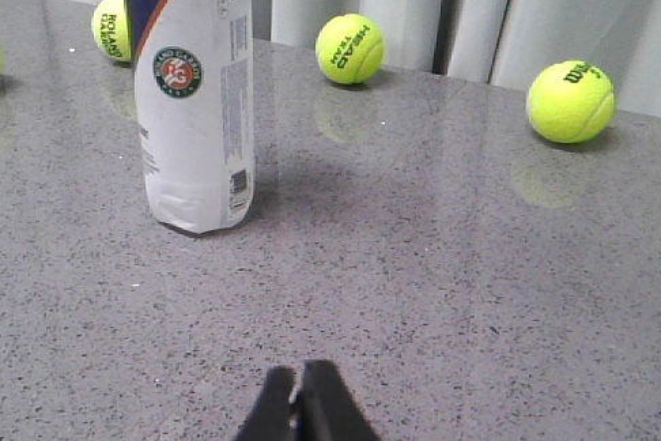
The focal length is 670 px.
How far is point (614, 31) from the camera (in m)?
0.633
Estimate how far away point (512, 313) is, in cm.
39.1
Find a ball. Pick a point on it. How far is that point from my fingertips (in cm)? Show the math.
Where the fingertips would meet: at (317, 416), depth ≈ 11.7 cm
Ball: at (571, 101), depth ≈ 53.7 cm
Forward = object depth - fingertip depth = 53.7 - 11.7 = 42.0 cm
Right of the fingertips ≈ 21.3 cm
Down from the fingertips ≈ -13.6 cm
Total distance = √(forward² + right² + down²) = √(42.0² + 21.3² + (-13.6)²) = 49.0 cm
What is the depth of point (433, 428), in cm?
32.1
